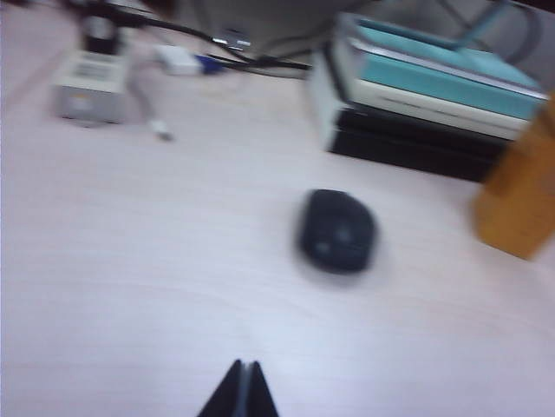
1. I'd like to know the width of the mouse. (Unit: millimeters) Roughly is fine.
The mouse: about 58 mm.
